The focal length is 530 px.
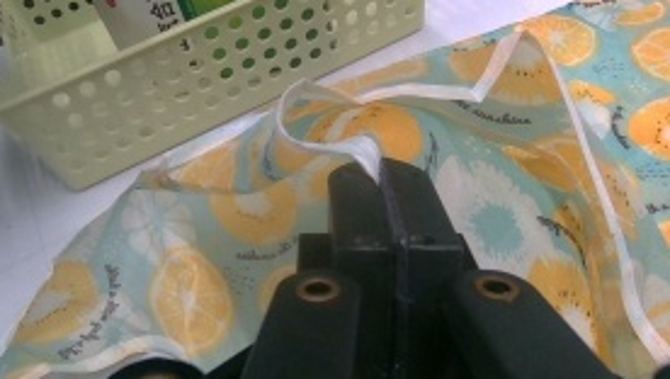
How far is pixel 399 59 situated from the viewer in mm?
367

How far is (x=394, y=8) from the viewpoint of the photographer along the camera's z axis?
1.154ft

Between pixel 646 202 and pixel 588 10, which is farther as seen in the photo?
pixel 588 10

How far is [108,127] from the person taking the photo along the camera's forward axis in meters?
0.306

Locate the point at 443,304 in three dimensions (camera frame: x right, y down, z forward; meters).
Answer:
(0.016, 0.017, 0.078)

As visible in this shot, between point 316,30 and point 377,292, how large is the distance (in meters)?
0.278

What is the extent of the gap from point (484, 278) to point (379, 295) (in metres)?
0.016

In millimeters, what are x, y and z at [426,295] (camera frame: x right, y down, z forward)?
(14, 16, 80)

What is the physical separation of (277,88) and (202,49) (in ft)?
0.210

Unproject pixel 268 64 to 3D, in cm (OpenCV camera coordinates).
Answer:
(-4.2, -7.9, 33.2)

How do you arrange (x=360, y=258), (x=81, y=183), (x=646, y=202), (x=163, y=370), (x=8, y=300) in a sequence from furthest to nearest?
1. (x=81, y=183)
2. (x=8, y=300)
3. (x=646, y=202)
4. (x=360, y=258)
5. (x=163, y=370)

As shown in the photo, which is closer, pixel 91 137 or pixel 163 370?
pixel 163 370

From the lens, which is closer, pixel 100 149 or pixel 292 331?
pixel 292 331

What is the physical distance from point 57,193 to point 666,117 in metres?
0.367

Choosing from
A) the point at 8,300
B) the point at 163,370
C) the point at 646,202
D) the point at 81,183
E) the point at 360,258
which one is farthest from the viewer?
the point at 81,183

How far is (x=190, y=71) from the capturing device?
307 millimetres

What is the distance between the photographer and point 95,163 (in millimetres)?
320

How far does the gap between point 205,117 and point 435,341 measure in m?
0.282

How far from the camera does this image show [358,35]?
0.353m

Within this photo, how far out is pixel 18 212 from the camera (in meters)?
0.330

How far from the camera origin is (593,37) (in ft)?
1.111

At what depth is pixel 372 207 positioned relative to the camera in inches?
3.67

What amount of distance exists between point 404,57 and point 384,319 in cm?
31.0
